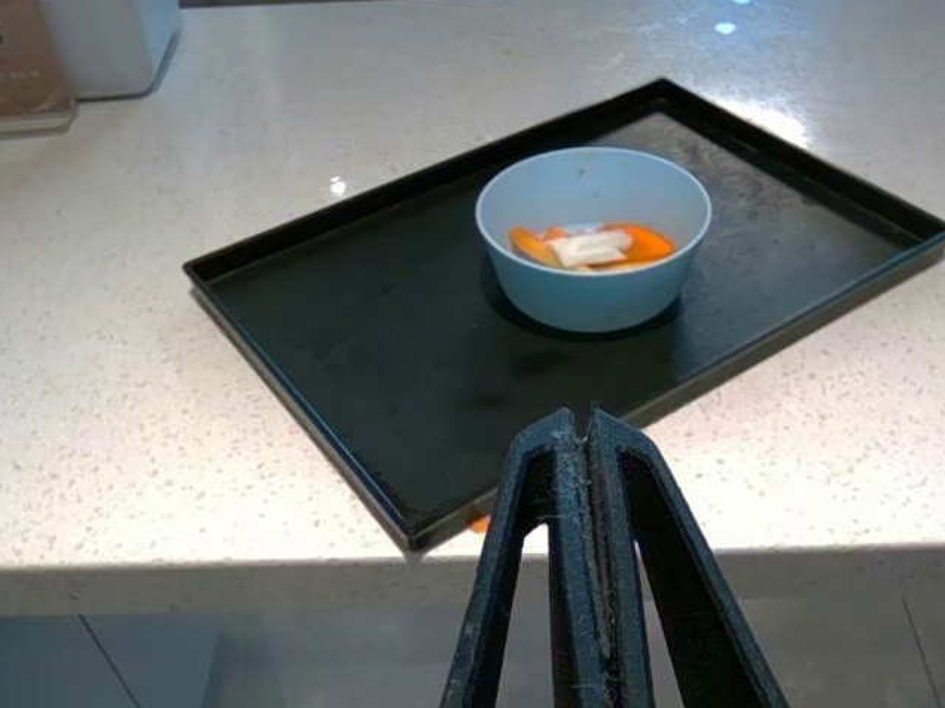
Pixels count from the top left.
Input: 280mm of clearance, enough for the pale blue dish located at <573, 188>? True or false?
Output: true
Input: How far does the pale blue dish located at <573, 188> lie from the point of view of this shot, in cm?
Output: 55.6cm
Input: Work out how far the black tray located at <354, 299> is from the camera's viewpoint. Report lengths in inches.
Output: 21.3in
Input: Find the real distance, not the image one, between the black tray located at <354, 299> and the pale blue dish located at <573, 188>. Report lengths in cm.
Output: 14.0cm
